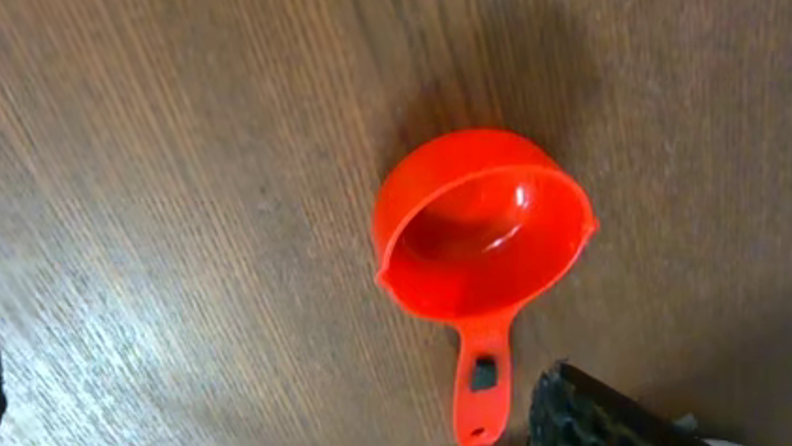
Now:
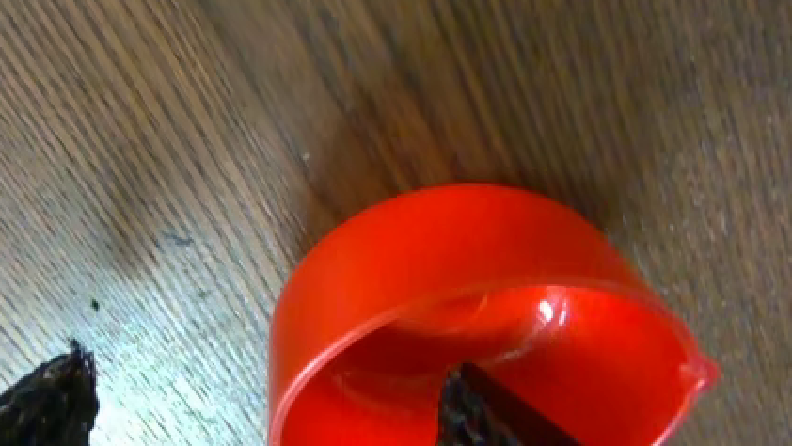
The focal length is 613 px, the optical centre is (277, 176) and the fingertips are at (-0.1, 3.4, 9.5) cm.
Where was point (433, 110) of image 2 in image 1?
[468, 89]
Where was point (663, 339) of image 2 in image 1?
[576, 209]
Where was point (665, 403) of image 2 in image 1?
[573, 246]
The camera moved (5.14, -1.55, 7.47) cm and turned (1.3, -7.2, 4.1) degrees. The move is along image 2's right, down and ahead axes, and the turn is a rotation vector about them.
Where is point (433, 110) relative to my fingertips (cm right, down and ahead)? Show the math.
Match in image 1: (468, 89)
Lens distortion: small
With the camera's turn undone = (468, 89) rotated by (-1.3, 7.2, -4.1) degrees = (549, 82)
Disparity in x = 549 − 433 = 116 px
Pixels from centre = 549 − 277 = 272 px
Depth = (focal length × move right − pixels from centre × move ahead) ÷ disparity = (613 × 5.14 − 272 × 7.47) ÷ 116 = (3150.82 − 2031.84) ÷ 116 = 1118.98 ÷ 116 = 9.6 cm
Right of the camera = (x − centre x) × depth ÷ focal length = (433 − 277) × 9.6 ÷ 613 = 2.4 cm
Down from the camera = (y − centre y) × depth ÷ focal length = (110 − 176) × 9.6 ÷ 613 = -1.0 cm
Offset = (right, down, depth) − fingertips = (2.4, -1.0, 9.6) − (-0.1, 3.4, 9.5) = (2.5, -4.4, 0.1) cm
Would closing now pinch that exact spot? no
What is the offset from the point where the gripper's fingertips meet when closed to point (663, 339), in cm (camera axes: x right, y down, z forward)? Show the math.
Match in image 1: (576, 209)
Lens distortion: small
With the camera's turn undone = (576, 209) rotated by (-1.3, 7.2, -4.1) degrees = (681, 200)
Disparity in y = 200 − 339 = -139 px
Pixels from centre = 200 − 176 = 24 px
Depth = (focal length × move down − pixels from centre × move ahead) ÷ disparity = (613 × (-1.55) − 24 × 7.47) ÷ (-139) = (-950.15 − 179.28) ÷ (-139) = -1129.43 ÷ (-139) = 8.1 cm
Right of the camera = (x − centre x) × depth ÷ focal length = (663 − 277) × 8.1 ÷ 613 = 5.1 cm
Down from the camera = (y − centre y) × depth ÷ focal length = (339 − 176) × 8.1 ÷ 613 = 2.2 cm
Offset = (right, down, depth) − fingertips = (5.1, 2.2, 8.1) − (-0.1, 3.4, 9.5) = (5.2, -1.2, -1.4) cm
Would closing now pinch that exact spot? no
